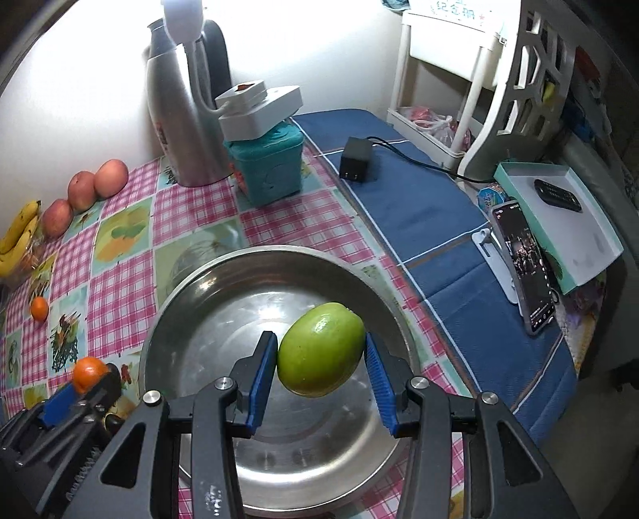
Input: How wide does the green fruit near (320,350) measure? A rough figure will do.
Output: 4 centimeters or so.
Input: Along the viewing direction, how far away is the phone? A rough figure will do.
Output: 22 centimeters, roughly.
Input: Now find how far the phone near (520,249) is from the green fruit near (320,350). A rough figure will do.
Output: Around 27 centimeters, point to point.
